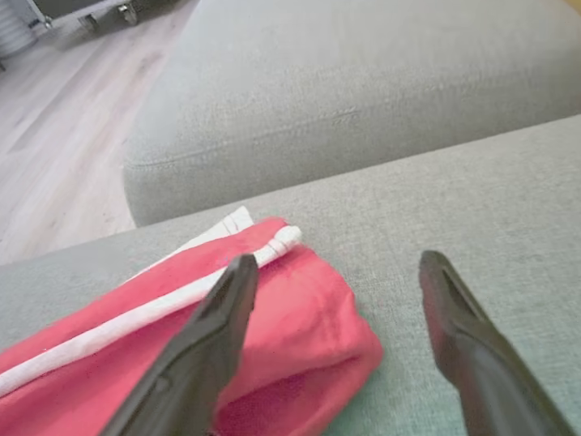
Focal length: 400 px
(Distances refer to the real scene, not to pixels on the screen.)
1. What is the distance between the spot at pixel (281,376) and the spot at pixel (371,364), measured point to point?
around 3.5 cm
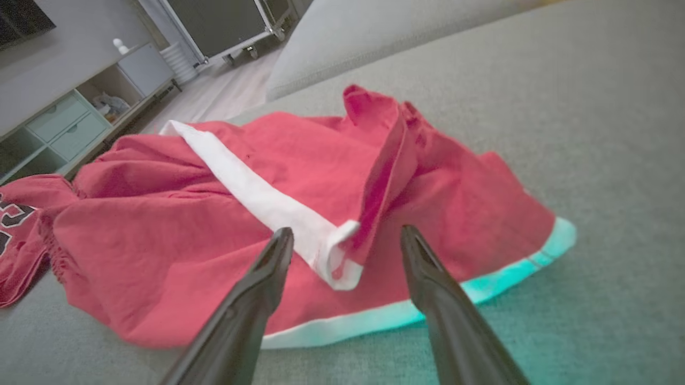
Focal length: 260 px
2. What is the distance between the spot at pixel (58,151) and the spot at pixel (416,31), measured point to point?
around 221.5 cm
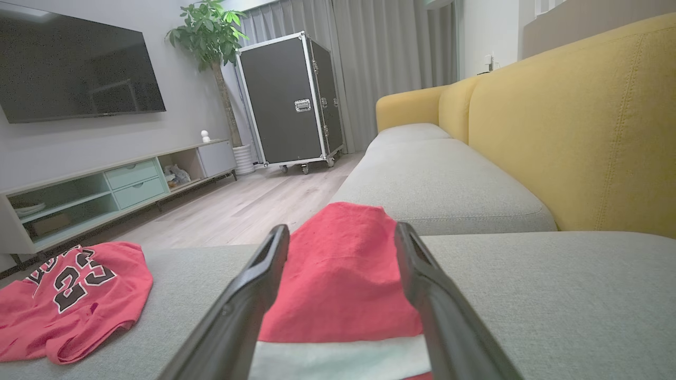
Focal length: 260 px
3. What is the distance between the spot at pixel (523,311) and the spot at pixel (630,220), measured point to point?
around 41.7 cm
